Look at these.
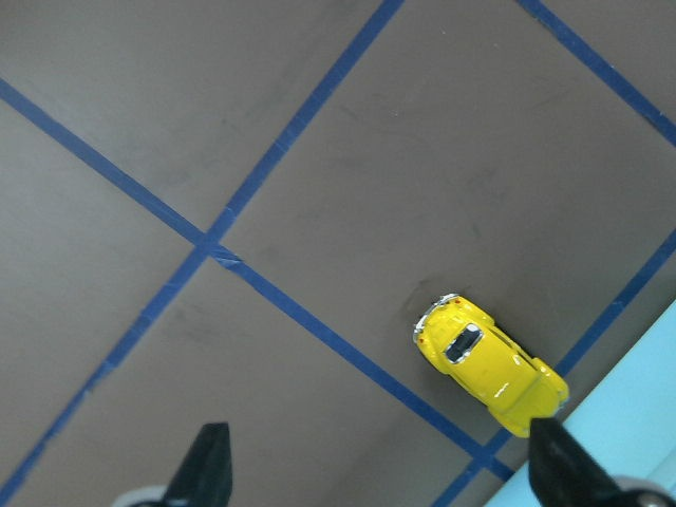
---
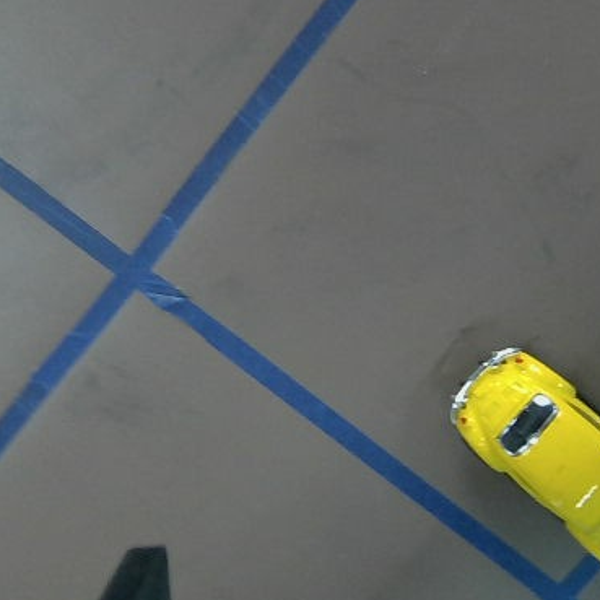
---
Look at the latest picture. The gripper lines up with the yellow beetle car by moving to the right.
